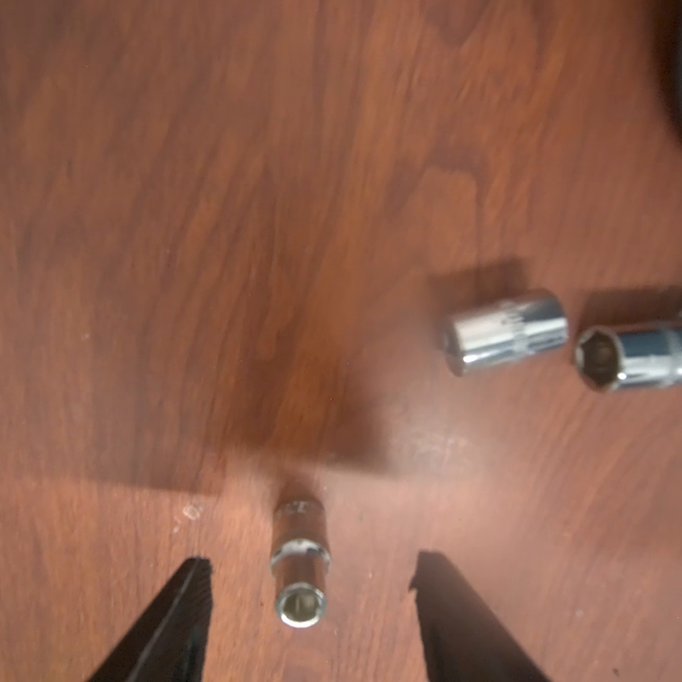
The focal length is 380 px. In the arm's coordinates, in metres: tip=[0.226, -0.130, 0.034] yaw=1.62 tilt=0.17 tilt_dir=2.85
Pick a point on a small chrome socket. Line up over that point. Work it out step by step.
Small chrome socket: at (301, 561)
Where the gripper would land: (317, 519)
Offset right in the image ≈ -0.004 m
Offset up in the image ≈ -0.004 m
Image right, in the arm's axes = (cos(yaw), sin(yaw)) = (cos(1.62), sin(1.62)) = (-0.049, 0.999)
Image up, in the arm's axes = (-sin(yaw), cos(yaw)) = (-0.999, -0.049)
Move = offset right × image right + offset up × image up = -0.004 × (-0.049, 0.999) + (-0.004) × (-0.999, -0.049) = (0.004, -0.004) m
Target = tip + move = (0.226, -0.130) + (0.004, -0.004) = (0.230, -0.134) m
Length of the move = √(0.004² + (-0.004)²) = 0.006 m
Already lined up (within 0.02 m)? 0.006 < 0.02, so yes
